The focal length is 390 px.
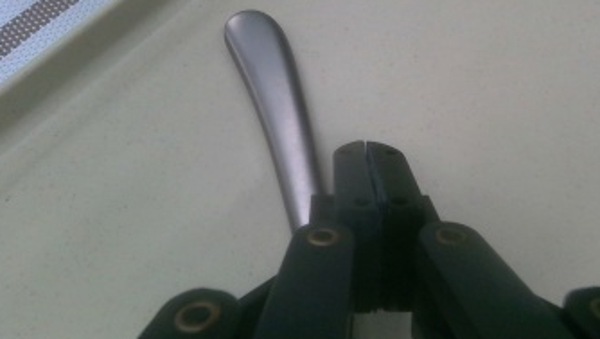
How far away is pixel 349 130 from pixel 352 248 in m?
0.061

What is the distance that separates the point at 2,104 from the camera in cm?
11.8

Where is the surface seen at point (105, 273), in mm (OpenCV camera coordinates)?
(-53, 29, 112)

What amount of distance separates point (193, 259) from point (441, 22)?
111 millimetres

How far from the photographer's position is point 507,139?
11.9 cm

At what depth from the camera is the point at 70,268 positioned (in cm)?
11.3

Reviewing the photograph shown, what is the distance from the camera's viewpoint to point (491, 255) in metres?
0.064

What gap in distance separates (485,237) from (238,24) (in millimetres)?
103

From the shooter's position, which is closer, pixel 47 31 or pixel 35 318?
pixel 35 318

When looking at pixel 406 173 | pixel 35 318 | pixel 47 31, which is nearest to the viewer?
pixel 406 173

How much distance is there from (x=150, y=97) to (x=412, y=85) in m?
0.084

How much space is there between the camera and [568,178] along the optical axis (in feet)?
0.377

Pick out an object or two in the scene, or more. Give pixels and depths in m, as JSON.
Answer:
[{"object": "metal utensil handle", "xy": [273, 97], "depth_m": 0.122}]

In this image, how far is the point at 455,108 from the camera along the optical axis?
0.122m

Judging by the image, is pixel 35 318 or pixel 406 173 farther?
pixel 35 318

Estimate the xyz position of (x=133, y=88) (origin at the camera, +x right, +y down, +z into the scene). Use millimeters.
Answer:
(-53, -26, 127)

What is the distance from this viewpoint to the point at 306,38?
5.11 inches

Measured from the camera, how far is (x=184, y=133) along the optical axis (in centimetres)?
12.2
